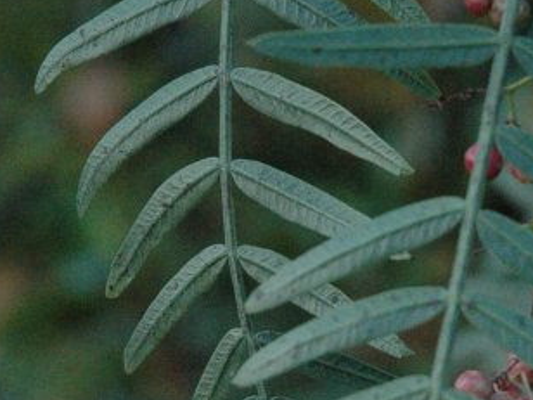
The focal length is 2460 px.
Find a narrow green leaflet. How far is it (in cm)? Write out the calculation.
Location: (383, 45)
Endpoints: (253, 45), (494, 45)
Size in pixels = 494 - 253 = 241 px
True size ~ 4.1 cm
Depth = focal length * true size / size in pixels = 2460 * 4.1 / 241 = 41.9 cm
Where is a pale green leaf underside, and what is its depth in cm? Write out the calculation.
Location: (360, 248)
Endpoints: (248, 302), (462, 201)
Size in pixels = sqrt((462 - 248)**2 + (302 - 201)**2) = 237 px
True size ~ 4.0 cm
Depth = focal length * true size / size in pixels = 2460 * 4.0 / 237 = 41.5 cm
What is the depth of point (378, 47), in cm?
41.9
